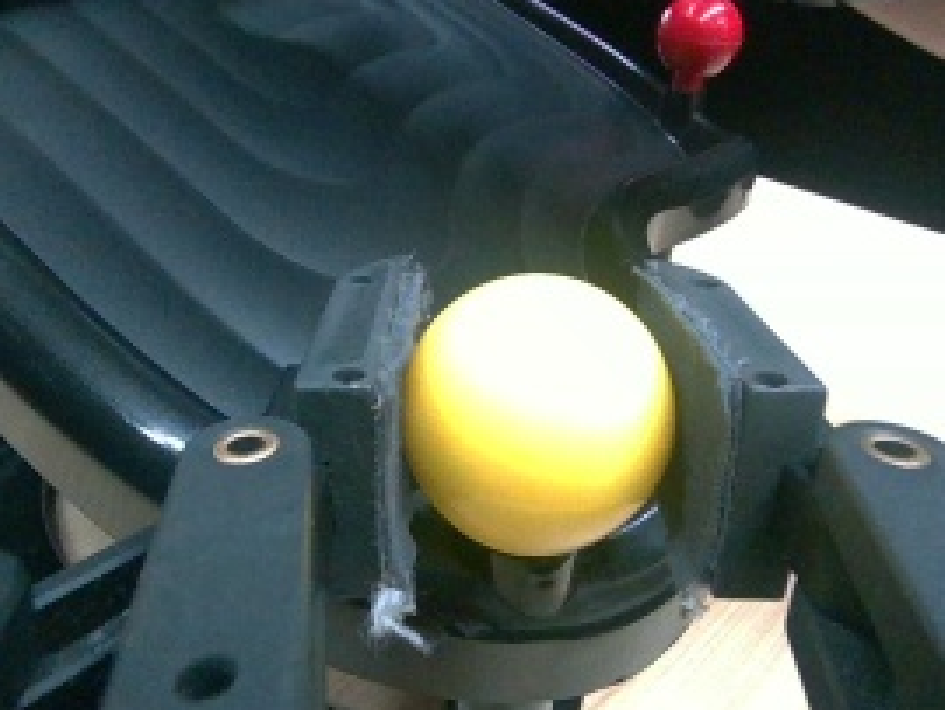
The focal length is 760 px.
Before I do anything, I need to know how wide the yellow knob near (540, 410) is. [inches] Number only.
1.2
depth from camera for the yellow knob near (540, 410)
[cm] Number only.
8.0
